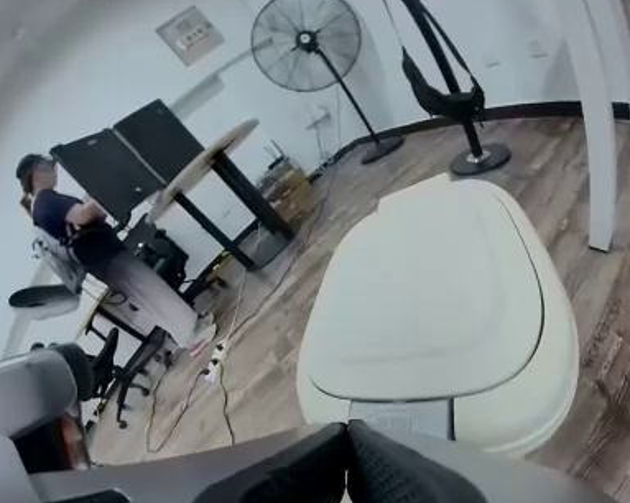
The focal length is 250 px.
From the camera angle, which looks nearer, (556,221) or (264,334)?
(556,221)

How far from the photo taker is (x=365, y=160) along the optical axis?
7.763 ft

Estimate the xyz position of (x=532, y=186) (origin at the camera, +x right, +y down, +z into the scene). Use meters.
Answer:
(0.869, -0.303, 0.823)

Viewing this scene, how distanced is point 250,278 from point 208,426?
115.9 centimetres

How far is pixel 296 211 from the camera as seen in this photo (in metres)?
2.55

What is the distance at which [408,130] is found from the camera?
2317 mm

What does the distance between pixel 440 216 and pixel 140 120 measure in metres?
1.90

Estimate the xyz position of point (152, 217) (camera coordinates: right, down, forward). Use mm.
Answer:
(-1138, -267, 1645)

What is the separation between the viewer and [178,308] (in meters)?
1.57

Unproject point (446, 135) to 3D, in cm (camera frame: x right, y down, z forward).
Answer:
(98.4, -92.8, 175.6)

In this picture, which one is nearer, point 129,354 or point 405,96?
point 405,96

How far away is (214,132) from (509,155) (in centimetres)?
283.7

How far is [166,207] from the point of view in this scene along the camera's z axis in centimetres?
183.5

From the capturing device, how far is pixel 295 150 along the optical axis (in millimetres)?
3126

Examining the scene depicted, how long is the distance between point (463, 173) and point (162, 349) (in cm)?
292.2

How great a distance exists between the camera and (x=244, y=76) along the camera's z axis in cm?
271.4

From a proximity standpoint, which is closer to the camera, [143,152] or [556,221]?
[556,221]

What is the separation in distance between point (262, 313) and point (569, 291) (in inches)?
54.38

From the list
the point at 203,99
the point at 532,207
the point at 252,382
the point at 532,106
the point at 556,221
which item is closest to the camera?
the point at 556,221

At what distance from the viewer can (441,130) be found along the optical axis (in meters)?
1.90

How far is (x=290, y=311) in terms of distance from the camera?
122.8 cm

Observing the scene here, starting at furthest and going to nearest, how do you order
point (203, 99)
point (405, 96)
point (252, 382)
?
point (203, 99) > point (405, 96) > point (252, 382)

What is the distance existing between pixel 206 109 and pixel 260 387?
2.96 m
